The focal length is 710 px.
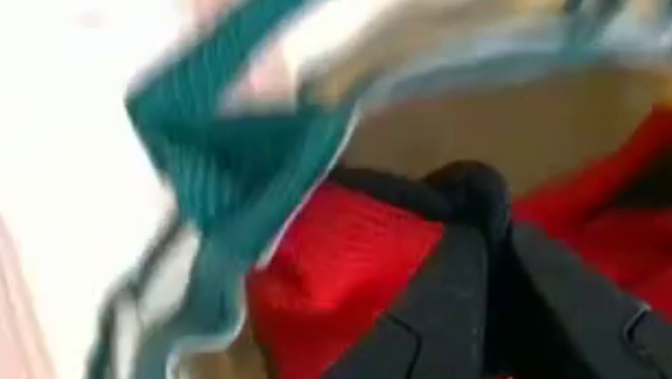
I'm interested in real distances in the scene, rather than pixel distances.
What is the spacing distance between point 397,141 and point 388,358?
0.638 ft

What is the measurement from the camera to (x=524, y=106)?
25.2cm

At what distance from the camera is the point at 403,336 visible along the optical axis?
0.229ft

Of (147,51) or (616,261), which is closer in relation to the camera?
(616,261)

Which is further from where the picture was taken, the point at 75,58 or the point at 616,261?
the point at 75,58

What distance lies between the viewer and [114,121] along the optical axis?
25.6 centimetres

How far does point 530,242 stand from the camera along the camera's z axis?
0.310 feet

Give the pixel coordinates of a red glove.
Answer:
(397, 263)

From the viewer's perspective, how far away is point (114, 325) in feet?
0.870

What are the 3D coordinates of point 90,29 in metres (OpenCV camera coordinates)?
(-0.082, -0.055, 0.252)

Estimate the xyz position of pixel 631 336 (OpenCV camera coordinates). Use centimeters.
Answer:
(2.9, 1.4, 6.7)

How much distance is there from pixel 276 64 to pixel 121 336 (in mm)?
110

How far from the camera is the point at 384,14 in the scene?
0.831 ft

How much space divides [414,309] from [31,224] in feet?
0.702

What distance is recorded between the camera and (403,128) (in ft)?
0.841

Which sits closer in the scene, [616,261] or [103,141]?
[616,261]

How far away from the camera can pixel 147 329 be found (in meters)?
0.264

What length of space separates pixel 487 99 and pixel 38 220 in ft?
0.527
